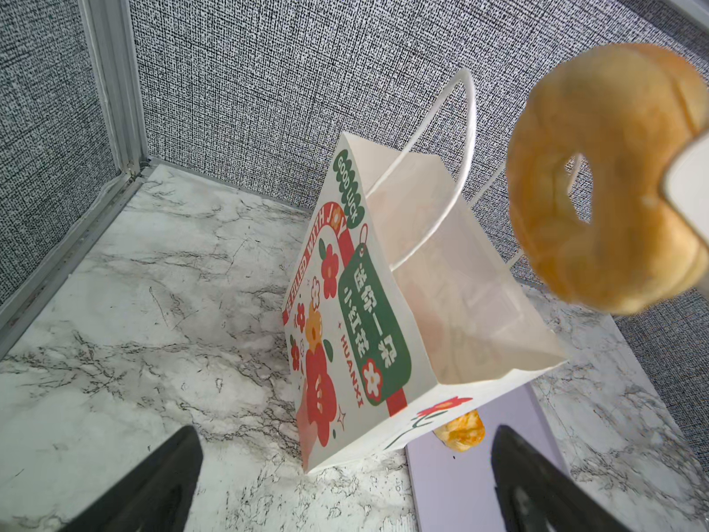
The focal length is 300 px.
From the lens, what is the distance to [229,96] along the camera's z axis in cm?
47.8

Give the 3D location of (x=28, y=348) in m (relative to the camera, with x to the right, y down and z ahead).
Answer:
(-0.337, 0.080, 0.287)

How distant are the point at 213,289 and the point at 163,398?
142 millimetres

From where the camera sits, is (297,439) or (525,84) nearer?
(297,439)

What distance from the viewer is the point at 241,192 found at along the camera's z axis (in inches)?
21.34

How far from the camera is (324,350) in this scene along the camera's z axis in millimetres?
273

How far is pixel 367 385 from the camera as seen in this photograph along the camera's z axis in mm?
200

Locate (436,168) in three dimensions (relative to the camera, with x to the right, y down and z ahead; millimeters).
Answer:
(82, -92, 306)

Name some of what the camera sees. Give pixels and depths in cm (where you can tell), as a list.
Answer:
- ring doughnut (595, 183)
- paper bag (366, 323): 20.2 cm

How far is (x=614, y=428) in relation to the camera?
55.5 cm

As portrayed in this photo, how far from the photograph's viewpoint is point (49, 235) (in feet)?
1.287

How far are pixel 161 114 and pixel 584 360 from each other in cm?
92.0

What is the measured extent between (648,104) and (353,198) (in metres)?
0.158

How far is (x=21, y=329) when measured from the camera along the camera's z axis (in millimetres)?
302

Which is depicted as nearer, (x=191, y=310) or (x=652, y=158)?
(x=652, y=158)

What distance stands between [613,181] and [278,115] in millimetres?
491

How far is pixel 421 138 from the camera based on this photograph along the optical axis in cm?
53.7

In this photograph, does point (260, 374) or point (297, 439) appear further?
point (260, 374)
